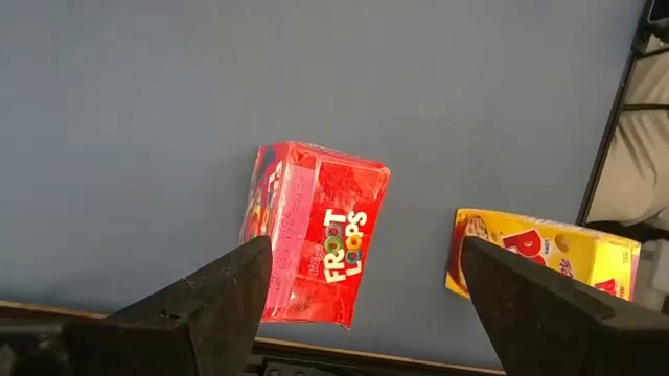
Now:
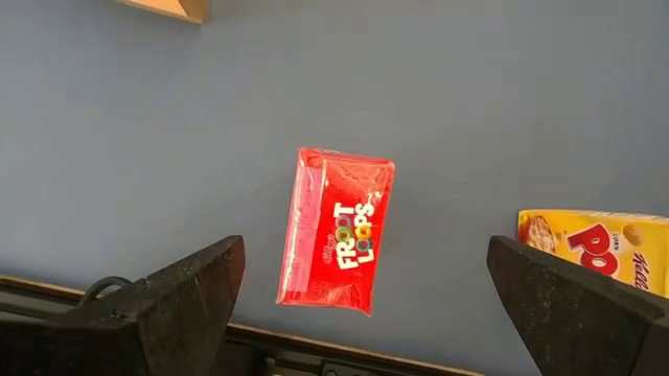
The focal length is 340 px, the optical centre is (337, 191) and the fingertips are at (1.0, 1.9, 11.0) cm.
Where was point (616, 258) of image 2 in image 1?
[545, 261]
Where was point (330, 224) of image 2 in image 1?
[320, 233]
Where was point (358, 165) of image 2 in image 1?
[352, 168]
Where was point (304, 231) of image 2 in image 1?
[290, 240]
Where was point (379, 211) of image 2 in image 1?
[371, 220]
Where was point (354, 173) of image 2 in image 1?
[349, 177]
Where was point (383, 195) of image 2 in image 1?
[376, 203]
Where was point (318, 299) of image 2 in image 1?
[299, 315]
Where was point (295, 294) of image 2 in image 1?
[275, 310]
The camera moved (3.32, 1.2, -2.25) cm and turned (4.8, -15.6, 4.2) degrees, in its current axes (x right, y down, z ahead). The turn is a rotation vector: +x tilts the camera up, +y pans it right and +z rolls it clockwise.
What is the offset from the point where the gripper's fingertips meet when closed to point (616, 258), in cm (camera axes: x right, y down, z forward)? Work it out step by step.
In image 1: (545, 261)
Lens distortion: small
With the camera's turn undone = (545, 261) rotated by (-4.8, 15.6, -4.2) degrees = (718, 290)
Shift in x = 718 - 616 = 102 px
Pixels from centre = 718 - 337 = 381 px
Depth = (focal length * move right - pixels from centre * move ahead) / shift = (340 * 3.32 - 381 * (-2.25)) / 102 = (1128.8 - (-857.25)) / 102 = 1986.05 / 102 = 19.5 cm
Right of the camera: about 16.2 cm
Down from the camera: about 3.9 cm
Offset = (right, down, depth) - fingertips = (16.2, 3.9, 19.5) - (1.0, 1.9, 11.0) = (15.2, 2.0, 8.5) cm
Between the fingers? no
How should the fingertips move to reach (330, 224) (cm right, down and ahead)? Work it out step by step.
In image 1: (320, 233)
Lens distortion: small
With the camera's turn undone = (320, 233) rotated by (-4.8, 15.6, -4.2) degrees = (419, 262)
Shift in x = 419 - 330 = 89 px
Pixels from centre = 419 - 337 = 82 px
Depth = (focal length * move right - pixels from centre * move ahead) / shift = (340 * 3.32 - 82 * (-2.25)) / 89 = (1128.8 - (-184.5)) / 89 = 1313.3 / 89 = 14.8 cm
Right of the camera = (x - centre x) * depth / focal length = (330 - 337) * 14.8 / 340 = -0.3 cm
Down from the camera = (y - centre y) * depth / focal length = (224 - 191) * 14.8 / 340 = 1.4 cm
Offset = (right, down, depth) - fingertips = (-0.3, 1.4, 14.8) - (1.0, 1.9, 11.0) = (-1.3, -0.5, 3.8) cm
Between the fingers? no
